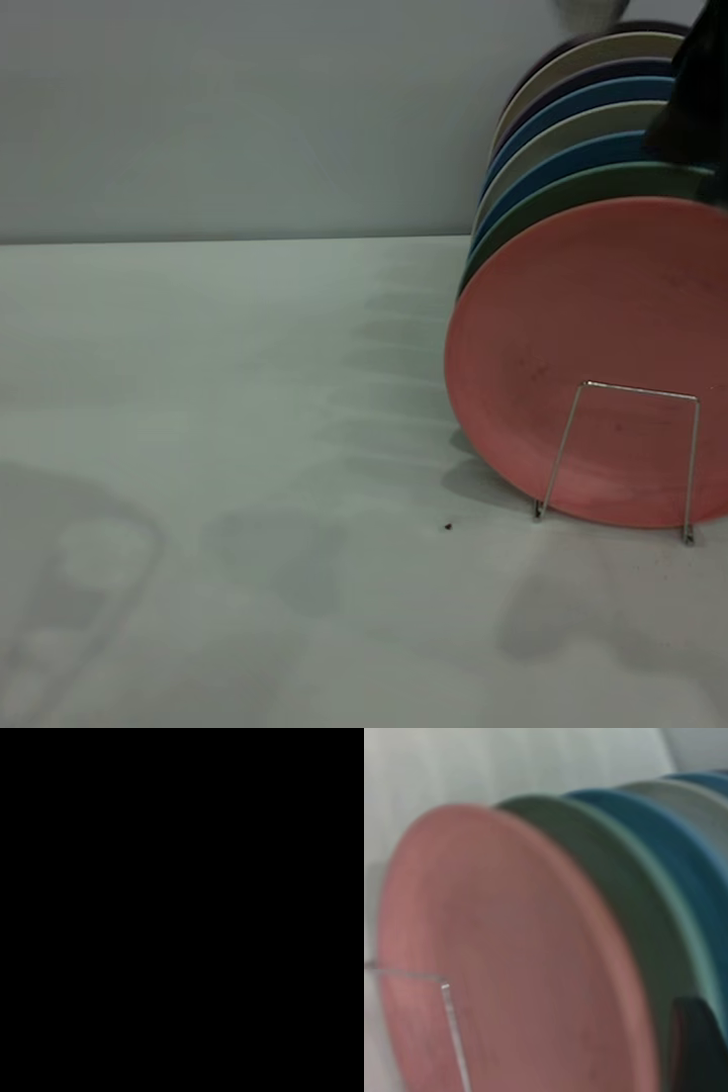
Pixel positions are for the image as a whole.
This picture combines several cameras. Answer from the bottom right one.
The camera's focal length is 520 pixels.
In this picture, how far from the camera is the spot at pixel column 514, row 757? 40.2cm.
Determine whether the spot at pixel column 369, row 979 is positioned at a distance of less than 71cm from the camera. Yes.
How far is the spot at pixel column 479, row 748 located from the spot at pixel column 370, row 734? 7.7cm.
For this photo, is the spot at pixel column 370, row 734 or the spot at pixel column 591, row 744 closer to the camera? The spot at pixel column 370, row 734.
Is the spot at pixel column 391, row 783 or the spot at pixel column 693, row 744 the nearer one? The spot at pixel column 391, row 783.
